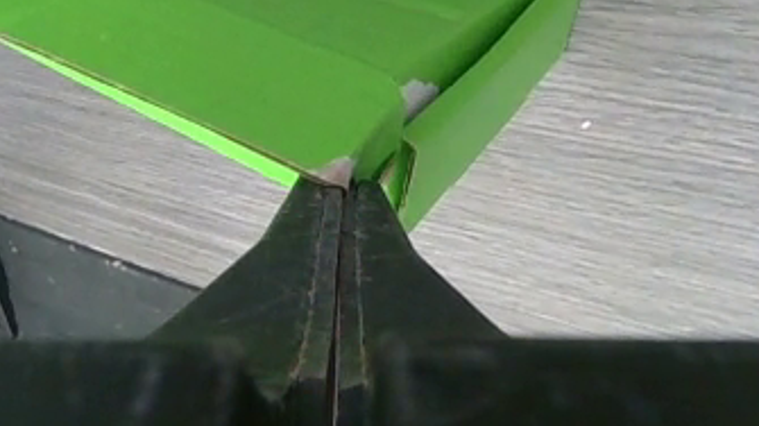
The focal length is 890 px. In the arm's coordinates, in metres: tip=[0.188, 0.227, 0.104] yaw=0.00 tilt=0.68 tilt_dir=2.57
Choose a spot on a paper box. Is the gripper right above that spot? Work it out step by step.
Paper box: pixel (336, 39)
Going straight down, the gripper lands at: (553, 7)
Gap right in the picture ≈ -0.010 m
Gap up in the picture ≈ 0.020 m (as if seen from straight overhead; perspective puts the point's pixel below the landing spot)
Picture right, in the arm's axes = (cos(yaw), sin(yaw)) = (cos(0.00), sin(0.00)) = (1.000, 0.000)
Picture up, in the arm's axes = (-sin(yaw), cos(yaw)) = (0.000, 1.000)
Move = gap right * picture right + gap up * picture up = -0.010 * (1.000, 0.000) + 0.020 * (0.000, 1.000) = (-0.010, 0.020) m
Goal = tip + move = (0.188, 0.227) + (-0.010, 0.020) = (0.178, 0.247) m
Distance to move = sqrt((-0.010)^2 + 0.020^2) = 0.022 m
Lined up (within 0.02 m)? 0.022 >= 0.02, so no
